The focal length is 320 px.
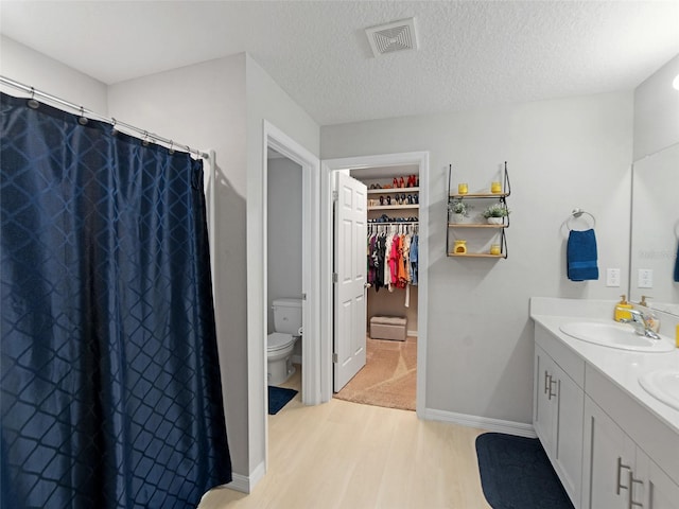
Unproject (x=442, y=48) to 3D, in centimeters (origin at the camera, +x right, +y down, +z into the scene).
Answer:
(54, -108, 166)

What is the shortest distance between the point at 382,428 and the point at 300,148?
219 cm

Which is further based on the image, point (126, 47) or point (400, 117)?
point (400, 117)

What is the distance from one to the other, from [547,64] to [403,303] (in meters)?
3.53

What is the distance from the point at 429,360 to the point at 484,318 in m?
0.54

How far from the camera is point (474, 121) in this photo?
237cm

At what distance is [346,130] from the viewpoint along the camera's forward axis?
269 centimetres

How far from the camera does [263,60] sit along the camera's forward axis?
181 centimetres

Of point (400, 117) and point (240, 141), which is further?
point (400, 117)

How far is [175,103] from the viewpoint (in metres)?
1.90

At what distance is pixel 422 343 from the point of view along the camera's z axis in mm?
2523

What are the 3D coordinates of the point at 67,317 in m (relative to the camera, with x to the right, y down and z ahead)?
(-1.00, 0.23, 1.18)

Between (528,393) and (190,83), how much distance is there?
3048mm

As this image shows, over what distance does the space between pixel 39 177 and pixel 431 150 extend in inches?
90.1

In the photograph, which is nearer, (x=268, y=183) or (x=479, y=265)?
(x=479, y=265)

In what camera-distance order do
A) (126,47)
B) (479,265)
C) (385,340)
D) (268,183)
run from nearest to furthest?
(126,47), (479,265), (268,183), (385,340)

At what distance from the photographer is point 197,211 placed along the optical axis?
1.72m

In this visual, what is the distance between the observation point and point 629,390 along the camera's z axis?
111 cm

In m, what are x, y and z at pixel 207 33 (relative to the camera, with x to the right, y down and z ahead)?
(-0.65, -1.09, 1.58)

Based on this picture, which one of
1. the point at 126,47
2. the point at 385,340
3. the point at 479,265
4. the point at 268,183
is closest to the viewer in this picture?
the point at 126,47

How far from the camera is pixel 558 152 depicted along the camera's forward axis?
7.26 feet

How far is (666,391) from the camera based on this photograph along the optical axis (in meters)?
1.18

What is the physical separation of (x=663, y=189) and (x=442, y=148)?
1.30 meters
